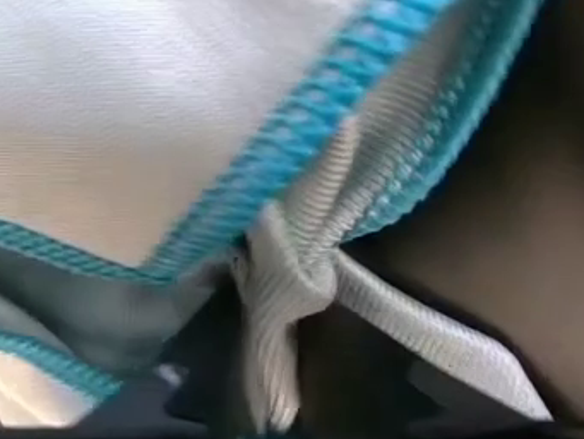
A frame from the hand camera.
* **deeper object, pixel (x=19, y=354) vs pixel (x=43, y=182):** Pixel (x=19, y=354).
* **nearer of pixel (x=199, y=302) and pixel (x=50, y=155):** Pixel (x=50, y=155).
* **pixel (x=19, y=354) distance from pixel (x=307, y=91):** 8 centimeters.
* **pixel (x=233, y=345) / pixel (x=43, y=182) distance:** 4 centimeters.
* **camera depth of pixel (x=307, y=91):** 6 centimeters.
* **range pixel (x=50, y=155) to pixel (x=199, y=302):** 4 centimeters.
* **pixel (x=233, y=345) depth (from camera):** 8 centimeters.
